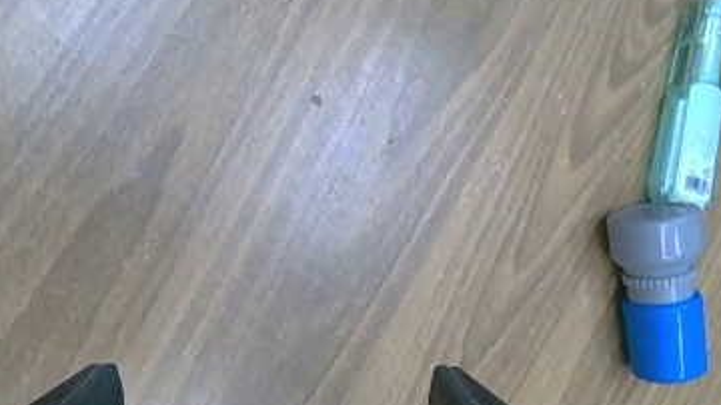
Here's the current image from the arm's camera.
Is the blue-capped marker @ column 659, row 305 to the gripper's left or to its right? Right
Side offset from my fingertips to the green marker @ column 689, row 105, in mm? 152 millimetres right
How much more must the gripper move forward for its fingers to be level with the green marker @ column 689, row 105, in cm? 16.1 centimetres
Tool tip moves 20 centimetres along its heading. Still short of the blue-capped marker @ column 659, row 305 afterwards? No
